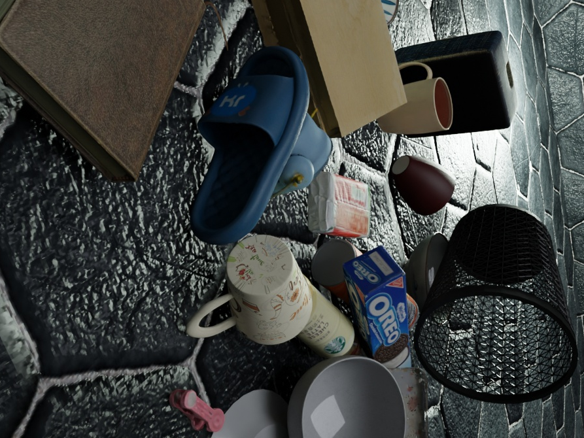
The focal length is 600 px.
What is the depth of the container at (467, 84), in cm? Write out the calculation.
Edge pixels: (403, 83), (510, 65)
True size: about 17.7 cm
Size in the image = sqrt((510 - 403)^2 + (83 - 65)^2) = 109 px
Distance from the camera = focal length * true size / size in the image = 600 * 17.7 / 109 = 97.4 cm
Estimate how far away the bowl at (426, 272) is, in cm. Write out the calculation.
Edge pixels: (433, 234), (407, 298)
True size: about 11.6 cm
Size in the image = sqrt((433 - 407)^2 + (298 - 234)^2) = 69 px
Distance from the camera = focal length * true size / size in the image = 600 * 11.6 / 69 = 100.9 cm
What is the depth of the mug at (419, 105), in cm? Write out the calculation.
Edge pixels: (376, 120), (452, 120)
True size: about 11.9 cm
Size in the image = 452 - 376 = 76 px
Distance from the camera = focal length * true size / size in the image = 600 * 11.9 / 76 = 93.9 cm
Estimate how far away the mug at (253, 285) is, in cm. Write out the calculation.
Edge pixels: (191, 318), (310, 318)
True size: about 11.0 cm
Size in the image = 310 - 191 = 119 px
Distance from the camera = focal length * true size / size in the image = 600 * 11.0 / 119 = 55.5 cm
